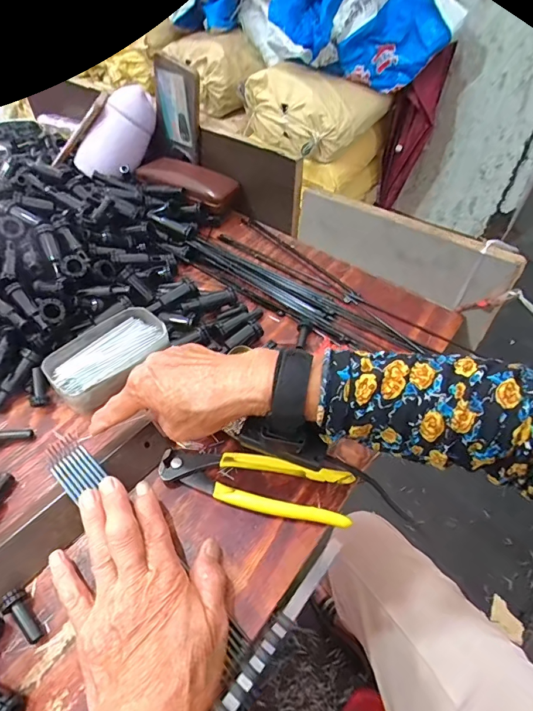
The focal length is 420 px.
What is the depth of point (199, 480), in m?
0.356
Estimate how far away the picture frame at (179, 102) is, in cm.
58.1
